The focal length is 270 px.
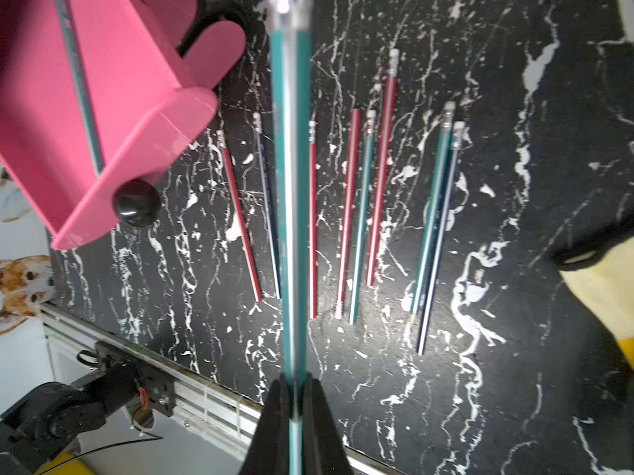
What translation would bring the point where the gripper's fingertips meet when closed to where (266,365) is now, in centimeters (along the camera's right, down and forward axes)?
(-6.0, 10.0, 23.9)

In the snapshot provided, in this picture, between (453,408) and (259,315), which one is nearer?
(453,408)

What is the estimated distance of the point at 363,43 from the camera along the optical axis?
0.232 metres

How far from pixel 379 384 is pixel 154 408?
15.42 inches

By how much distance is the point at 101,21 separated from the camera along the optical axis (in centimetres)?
16.4

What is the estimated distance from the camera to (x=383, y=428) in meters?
0.287

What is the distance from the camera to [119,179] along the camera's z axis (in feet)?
0.521

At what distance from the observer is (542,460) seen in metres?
0.237

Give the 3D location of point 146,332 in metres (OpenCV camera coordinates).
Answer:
(-0.283, 0.146, 0.416)

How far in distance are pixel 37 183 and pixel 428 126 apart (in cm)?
32.0

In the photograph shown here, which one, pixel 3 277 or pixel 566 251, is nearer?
pixel 566 251

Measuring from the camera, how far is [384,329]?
26.7cm

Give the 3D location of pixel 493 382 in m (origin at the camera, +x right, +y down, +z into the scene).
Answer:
(0.151, 0.117, 0.240)

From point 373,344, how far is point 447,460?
0.408ft

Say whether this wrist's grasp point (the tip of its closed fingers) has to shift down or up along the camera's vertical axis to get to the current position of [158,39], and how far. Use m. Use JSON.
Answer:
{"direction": "up", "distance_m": 0.147}

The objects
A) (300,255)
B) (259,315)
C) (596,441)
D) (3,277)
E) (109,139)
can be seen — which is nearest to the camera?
(300,255)

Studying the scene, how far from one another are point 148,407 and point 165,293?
209 millimetres

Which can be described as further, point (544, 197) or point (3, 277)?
point (3, 277)

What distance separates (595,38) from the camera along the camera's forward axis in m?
0.184

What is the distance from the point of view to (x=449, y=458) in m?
0.266

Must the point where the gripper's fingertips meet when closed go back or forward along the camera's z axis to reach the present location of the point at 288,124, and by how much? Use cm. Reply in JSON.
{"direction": "back", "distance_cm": 4.0}

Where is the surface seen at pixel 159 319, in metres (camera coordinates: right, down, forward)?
(-0.247, 0.119, 0.397)

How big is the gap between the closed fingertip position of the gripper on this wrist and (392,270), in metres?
0.179

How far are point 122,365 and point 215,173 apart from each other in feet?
1.172

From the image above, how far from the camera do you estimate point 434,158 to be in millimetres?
227

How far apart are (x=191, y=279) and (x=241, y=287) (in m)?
0.084

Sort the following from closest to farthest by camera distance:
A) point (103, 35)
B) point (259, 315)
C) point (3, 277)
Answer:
point (103, 35) → point (259, 315) → point (3, 277)
